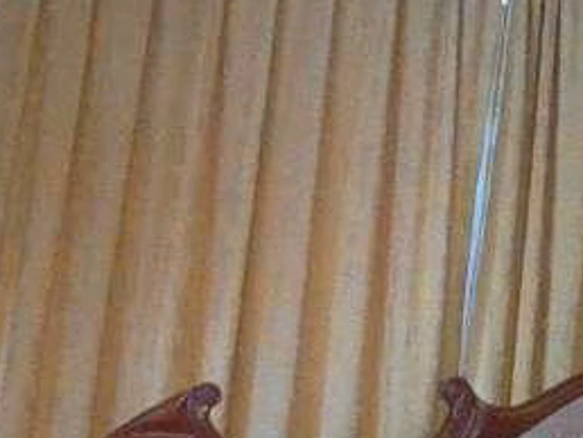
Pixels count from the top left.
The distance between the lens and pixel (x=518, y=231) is 2.60 meters.
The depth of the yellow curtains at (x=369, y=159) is 2.58 meters.
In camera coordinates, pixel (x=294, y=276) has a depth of 2.52 meters.
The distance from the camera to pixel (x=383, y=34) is 2.63 meters.
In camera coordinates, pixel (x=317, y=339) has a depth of 2.52 meters.
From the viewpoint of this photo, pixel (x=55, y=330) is 2.45 meters away.
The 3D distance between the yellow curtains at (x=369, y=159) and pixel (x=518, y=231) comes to 0.47 meters.
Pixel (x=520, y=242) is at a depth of 2.60 meters.
